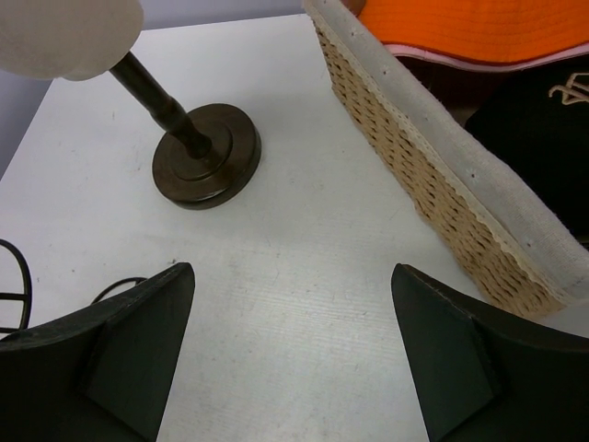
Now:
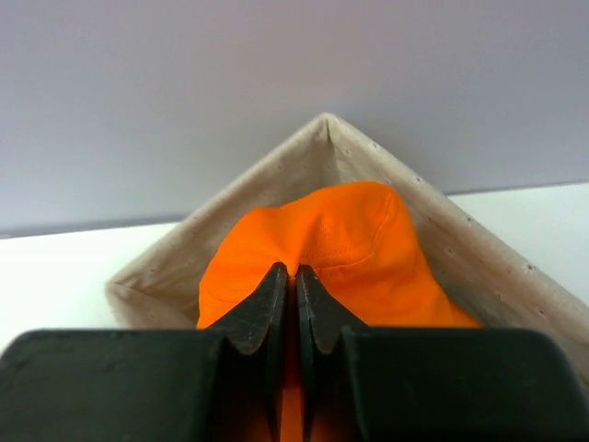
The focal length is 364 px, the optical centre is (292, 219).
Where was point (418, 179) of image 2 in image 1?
out of view
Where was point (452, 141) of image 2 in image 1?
out of view
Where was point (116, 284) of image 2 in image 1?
out of view
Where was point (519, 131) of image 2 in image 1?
out of view
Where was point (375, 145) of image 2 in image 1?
out of view
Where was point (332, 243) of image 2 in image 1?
out of view
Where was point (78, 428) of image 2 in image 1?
on the gripper
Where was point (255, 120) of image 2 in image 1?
out of view
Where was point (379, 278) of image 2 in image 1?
out of view
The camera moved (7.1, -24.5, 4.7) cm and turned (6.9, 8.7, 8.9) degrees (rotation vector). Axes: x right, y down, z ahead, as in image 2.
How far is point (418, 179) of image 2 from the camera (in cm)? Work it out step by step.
Match in image 1: out of view, so can't triangulate
Depth by eye ≈ 27.4 cm
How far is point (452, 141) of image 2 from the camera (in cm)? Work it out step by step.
Match in image 1: out of view, so can't triangulate
Depth by eye ≈ 37.1 cm
